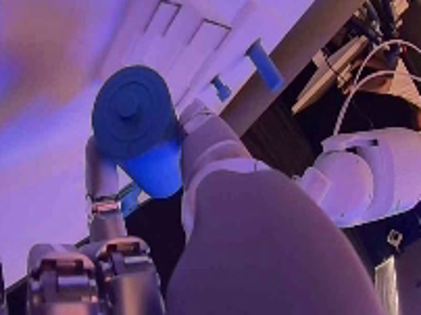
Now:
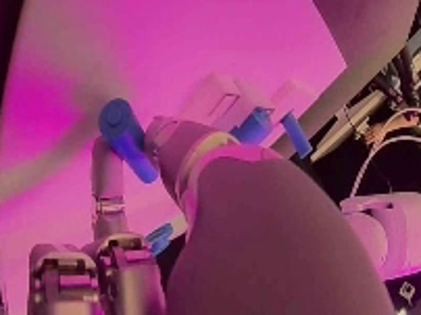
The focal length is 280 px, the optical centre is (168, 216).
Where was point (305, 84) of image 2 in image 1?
[271, 5]
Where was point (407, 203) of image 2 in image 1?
[393, 139]
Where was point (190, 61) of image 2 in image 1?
out of view
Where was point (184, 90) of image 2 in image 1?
[116, 4]
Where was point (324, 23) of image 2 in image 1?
out of view
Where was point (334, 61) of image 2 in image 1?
out of view
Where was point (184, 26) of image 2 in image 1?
out of view
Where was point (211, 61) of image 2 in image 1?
out of view
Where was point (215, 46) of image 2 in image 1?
out of view
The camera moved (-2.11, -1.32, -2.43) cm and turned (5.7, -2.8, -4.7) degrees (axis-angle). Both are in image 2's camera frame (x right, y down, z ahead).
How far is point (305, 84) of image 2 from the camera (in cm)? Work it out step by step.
Same point in image 1: (271, 5)
Lens distortion: too large to triangulate
Estimated depth ~ 25.8 cm
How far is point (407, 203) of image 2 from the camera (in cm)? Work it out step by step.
Same point in image 1: (393, 139)
Lens distortion: too large to triangulate
Estimated depth ~ 34.0 cm
